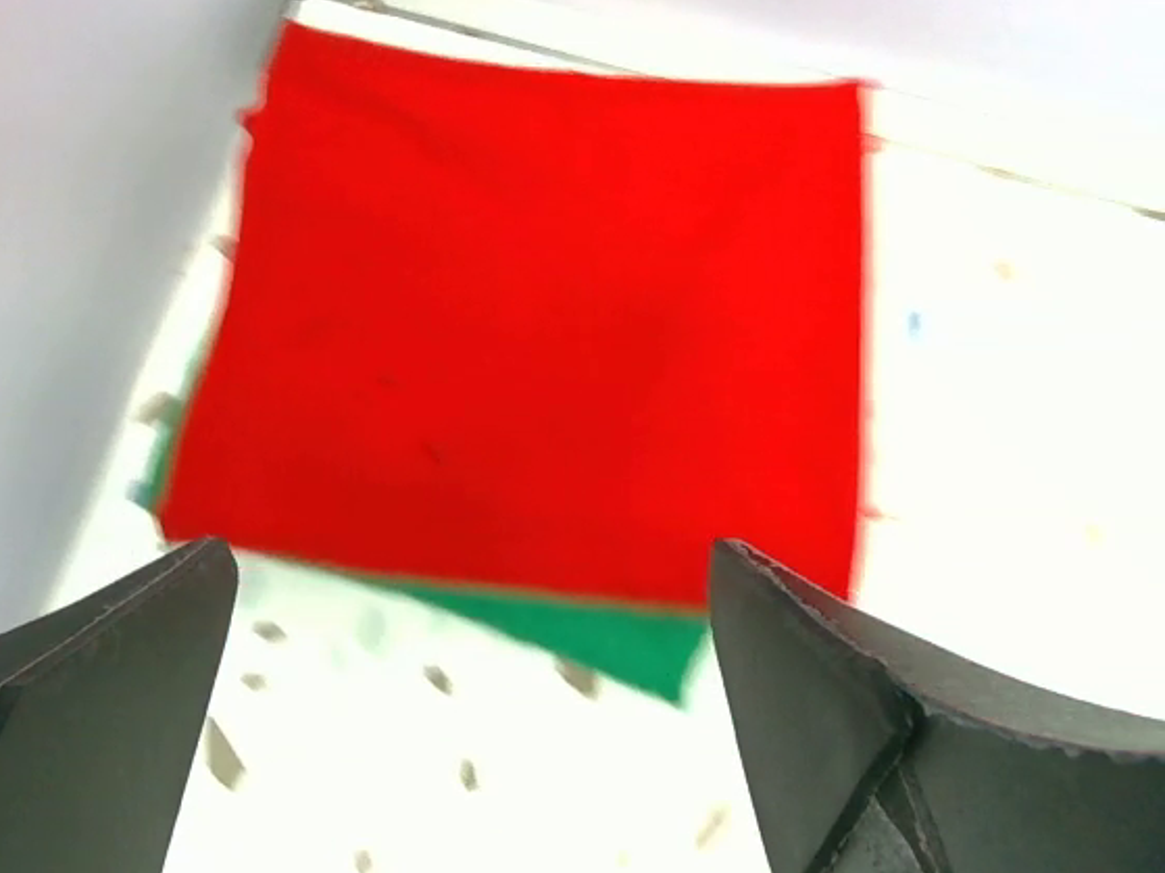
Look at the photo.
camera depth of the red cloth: 12.5 inches
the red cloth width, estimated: 9.8 inches
